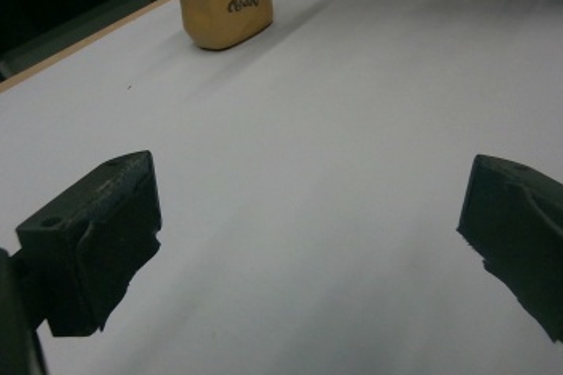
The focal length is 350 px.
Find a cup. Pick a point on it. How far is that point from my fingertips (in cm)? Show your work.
Where the fingertips would meet: pixel (316, 203), depth ≈ 11.2 cm
Cup: pixel (227, 18), depth ≈ 28.8 cm
Forward = object depth − fingertip depth = 28.8 − 11.2 = 17.6 cm
Right of the fingertips ≈ -5.8 cm
Down from the fingertips ≈ -14.4 cm
Straight-line distance = √(forward² + right² + down²) = √(17.6² + (-5.8)² + (-14.4)²) = 23.5 cm
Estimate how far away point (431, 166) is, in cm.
17.2
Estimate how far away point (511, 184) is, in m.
0.08
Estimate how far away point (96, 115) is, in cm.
27.4
